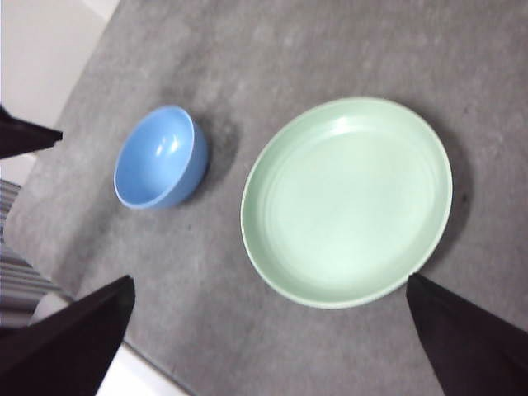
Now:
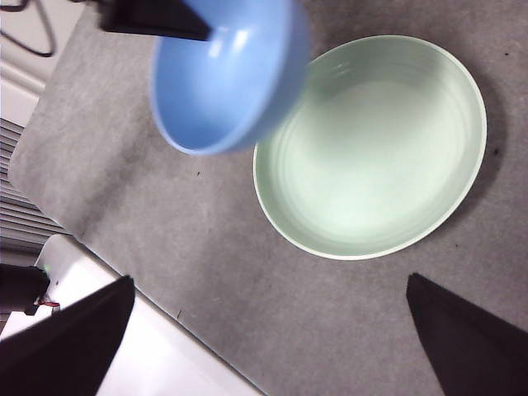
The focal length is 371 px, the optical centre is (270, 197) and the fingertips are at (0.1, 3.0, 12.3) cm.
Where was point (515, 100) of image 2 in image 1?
[477, 151]
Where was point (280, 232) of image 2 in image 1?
[269, 282]
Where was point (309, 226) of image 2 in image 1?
[297, 275]
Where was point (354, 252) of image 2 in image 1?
[341, 299]
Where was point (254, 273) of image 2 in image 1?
[246, 324]
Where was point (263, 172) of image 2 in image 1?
[251, 224]
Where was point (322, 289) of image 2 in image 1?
[312, 337]
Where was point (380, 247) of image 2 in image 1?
[366, 292]
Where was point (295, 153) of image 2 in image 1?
[281, 204]
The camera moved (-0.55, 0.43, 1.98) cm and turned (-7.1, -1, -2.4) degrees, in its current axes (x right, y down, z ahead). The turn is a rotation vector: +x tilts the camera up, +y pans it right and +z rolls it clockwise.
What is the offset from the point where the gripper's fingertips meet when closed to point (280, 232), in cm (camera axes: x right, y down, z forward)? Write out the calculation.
Same point in image 1: (269, 282)
Lens distortion: small
With the camera's turn undone = (269, 282) rotated by (7.1, 1, 2.4) degrees = (273, 235)
Parallax in x = 273 - 280 = -7 px, too small to triangulate
Estimated depth ≈ 32.6 cm
Right of the camera = (x - centre x) × depth / focal length = (280 - 270) × 32.6 / 371 = 0.9 cm
Down from the camera = (y - centre y) × depth / focal length = (232 - 197) × 32.6 / 371 = 3.1 cm
Offset = (right, down, depth) - fingertips = (0.9, 3.1, 32.6) - (0.1, 3.0, 12.3) = (0.8, 0.1, 20.3) cm
Between the fingers? no
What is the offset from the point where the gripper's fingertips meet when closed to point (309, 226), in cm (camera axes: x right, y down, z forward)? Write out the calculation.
Same point in image 1: (297, 275)
Lens distortion: small
With the camera's turn undone = (297, 275) rotated by (7.1, 1, 2.4) degrees = (301, 229)
Parallax in x = 301 - 309 = -8 px, too small to triangulate
Estimated depth ≈ 33.0 cm
Right of the camera = (x - centre x) × depth / focal length = (309 - 270) × 33.0 / 371 = 3.5 cm
Down from the camera = (y - centre y) × depth / focal length = (226 - 197) × 33.0 / 371 = 2.6 cm
Offset = (right, down, depth) - fingertips = (3.5, 2.6, 33.0) - (0.1, 3.0, 12.3) = (3.4, -0.4, 20.7) cm
Between the fingers? no
